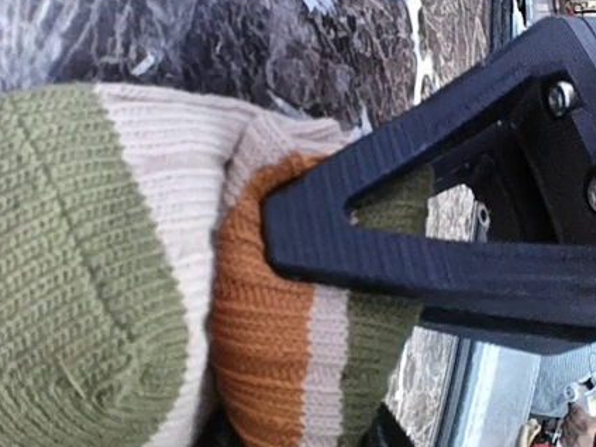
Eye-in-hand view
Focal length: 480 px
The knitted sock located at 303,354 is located 3 centimeters from the end effector's fingertips.
